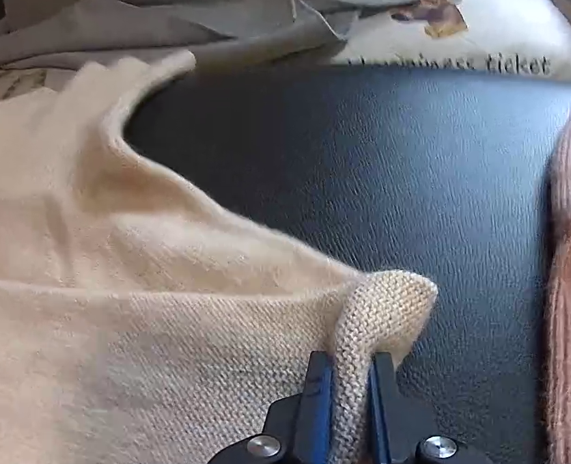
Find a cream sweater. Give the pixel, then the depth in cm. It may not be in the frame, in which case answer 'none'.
(7, 321), 15 centimeters
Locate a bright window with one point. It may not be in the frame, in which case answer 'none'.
none
